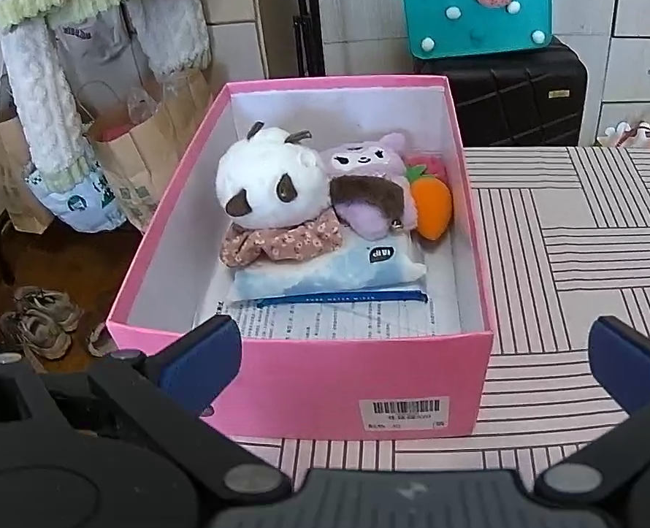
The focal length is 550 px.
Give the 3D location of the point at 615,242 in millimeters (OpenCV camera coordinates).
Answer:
(255, -15, 433)

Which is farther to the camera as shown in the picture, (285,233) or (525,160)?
(525,160)

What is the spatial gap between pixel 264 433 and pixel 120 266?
1.279m

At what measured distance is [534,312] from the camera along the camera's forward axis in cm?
39.4

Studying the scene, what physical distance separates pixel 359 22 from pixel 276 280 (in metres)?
0.930

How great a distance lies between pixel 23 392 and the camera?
0.082 metres

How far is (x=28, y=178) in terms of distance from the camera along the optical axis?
1184mm

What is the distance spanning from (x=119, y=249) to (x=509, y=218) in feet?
4.366

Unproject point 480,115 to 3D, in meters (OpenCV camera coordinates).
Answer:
(0.309, -0.295, 1.030)

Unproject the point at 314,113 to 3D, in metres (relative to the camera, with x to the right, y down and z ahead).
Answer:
(-0.011, -0.137, 0.488)

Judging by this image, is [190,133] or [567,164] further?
[190,133]

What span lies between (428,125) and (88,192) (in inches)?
40.47

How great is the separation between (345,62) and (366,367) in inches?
42.20

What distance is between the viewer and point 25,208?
52.29 inches

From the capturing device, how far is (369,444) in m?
0.335

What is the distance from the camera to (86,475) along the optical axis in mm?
59

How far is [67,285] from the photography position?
1.454 m

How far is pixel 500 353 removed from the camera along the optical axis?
1.219ft

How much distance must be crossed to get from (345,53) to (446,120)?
0.829m

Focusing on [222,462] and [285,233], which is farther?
[285,233]

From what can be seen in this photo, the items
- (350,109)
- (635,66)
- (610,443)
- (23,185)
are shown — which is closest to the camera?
(610,443)

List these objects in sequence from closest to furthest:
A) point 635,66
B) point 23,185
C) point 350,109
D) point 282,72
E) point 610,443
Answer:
point 610,443, point 350,109, point 635,66, point 23,185, point 282,72

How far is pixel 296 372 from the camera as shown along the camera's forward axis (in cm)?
28.1
